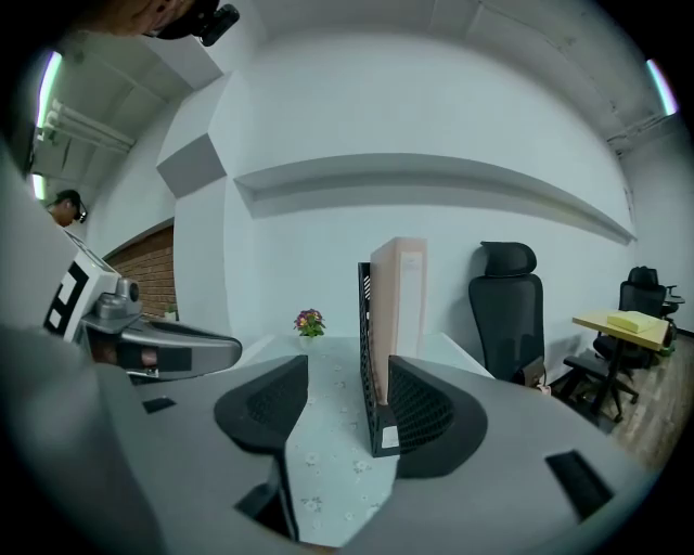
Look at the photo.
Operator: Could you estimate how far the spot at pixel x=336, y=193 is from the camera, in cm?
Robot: 70.6
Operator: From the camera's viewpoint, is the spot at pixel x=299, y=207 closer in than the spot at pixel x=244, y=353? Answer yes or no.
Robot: No
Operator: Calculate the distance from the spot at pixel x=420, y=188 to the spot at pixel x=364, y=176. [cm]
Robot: 26.5
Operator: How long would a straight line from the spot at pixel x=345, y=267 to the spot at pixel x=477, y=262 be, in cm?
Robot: 64.6
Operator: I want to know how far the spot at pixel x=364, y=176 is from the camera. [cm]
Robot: 69.1
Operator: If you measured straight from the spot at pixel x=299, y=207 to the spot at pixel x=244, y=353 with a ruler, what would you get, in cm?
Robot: 66.9
